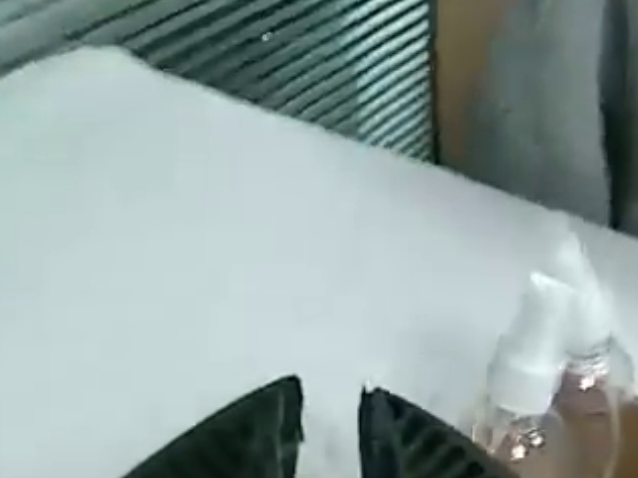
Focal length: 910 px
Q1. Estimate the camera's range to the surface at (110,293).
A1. 0.501 m, roughly.

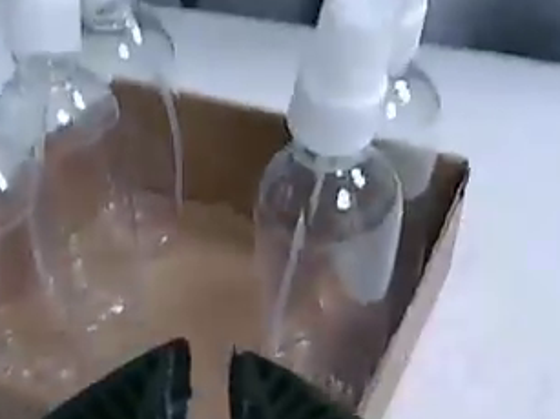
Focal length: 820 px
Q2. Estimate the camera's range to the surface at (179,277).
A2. 0.310 m, roughly.

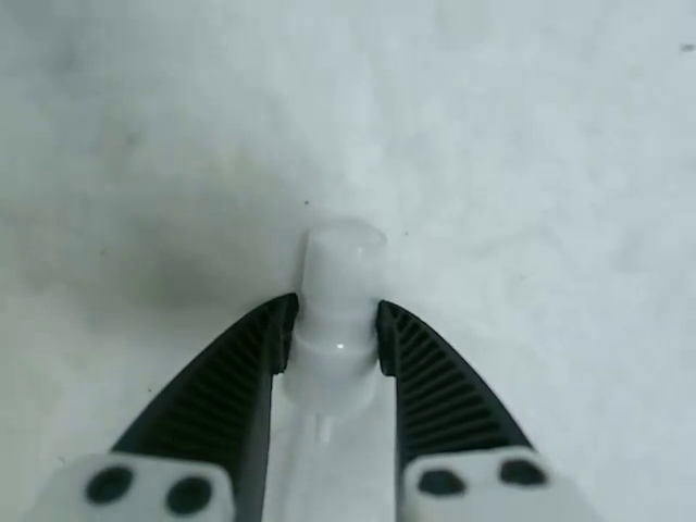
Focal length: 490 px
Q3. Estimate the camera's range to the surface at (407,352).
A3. 0.113 m, roughly.

